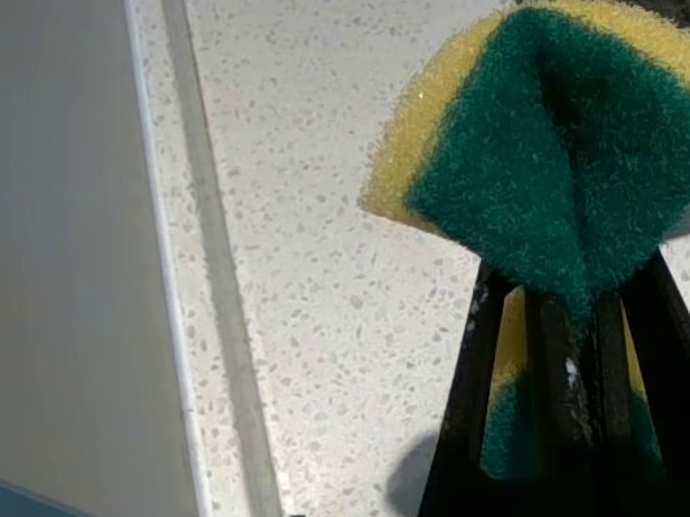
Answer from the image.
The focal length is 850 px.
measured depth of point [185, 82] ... 0.376 metres
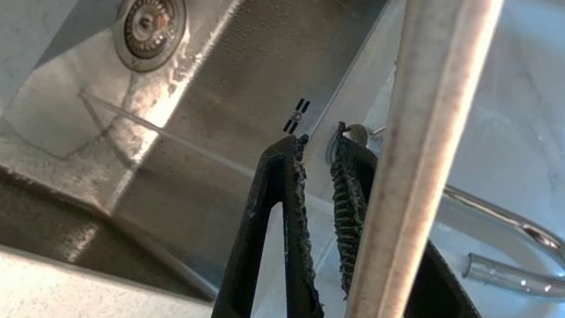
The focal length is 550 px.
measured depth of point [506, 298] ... 0.655 metres
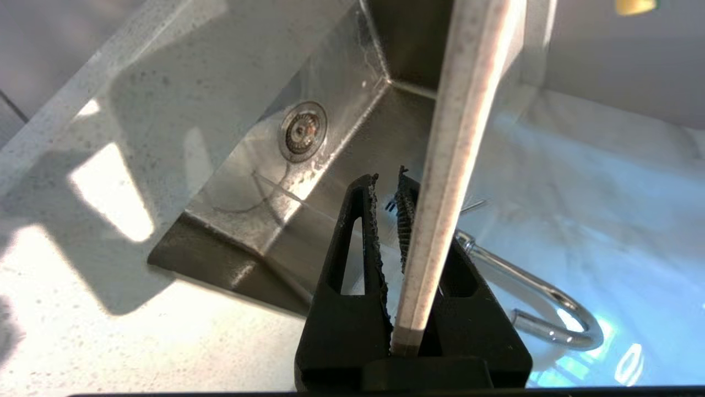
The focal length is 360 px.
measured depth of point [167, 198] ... 0.260 metres
